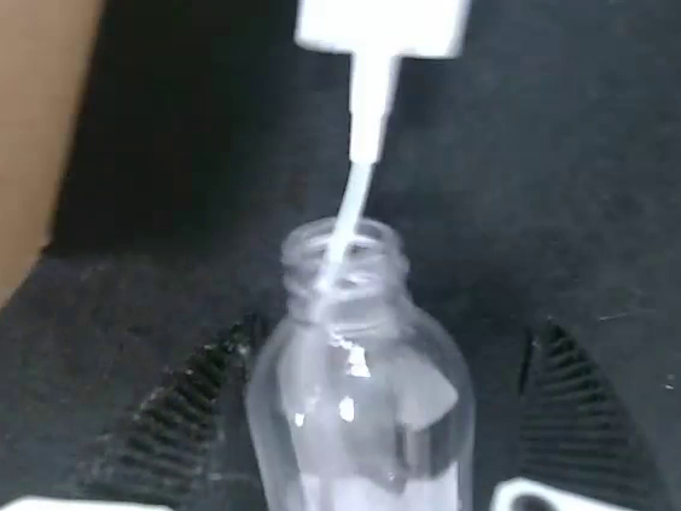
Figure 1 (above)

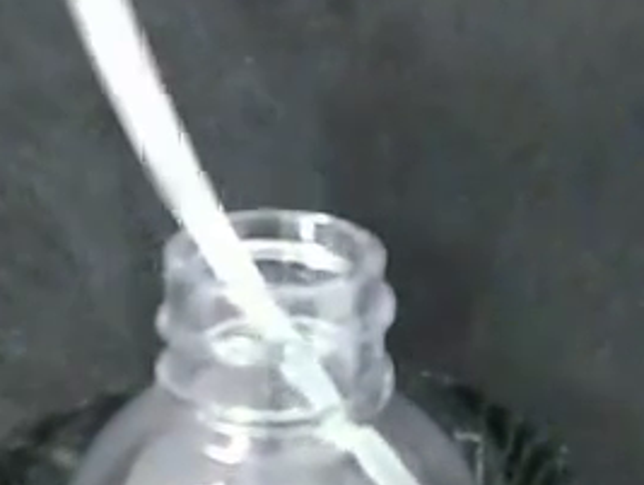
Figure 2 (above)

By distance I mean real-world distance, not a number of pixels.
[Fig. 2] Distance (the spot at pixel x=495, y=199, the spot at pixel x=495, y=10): 2 cm
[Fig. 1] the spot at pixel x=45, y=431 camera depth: 12 cm
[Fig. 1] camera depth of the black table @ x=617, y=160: 12 cm
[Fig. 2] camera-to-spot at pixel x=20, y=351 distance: 12 cm
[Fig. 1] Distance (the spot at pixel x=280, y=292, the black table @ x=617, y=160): 8 cm
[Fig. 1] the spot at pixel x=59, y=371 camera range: 11 cm
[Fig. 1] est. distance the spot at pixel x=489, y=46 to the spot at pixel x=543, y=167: 3 cm
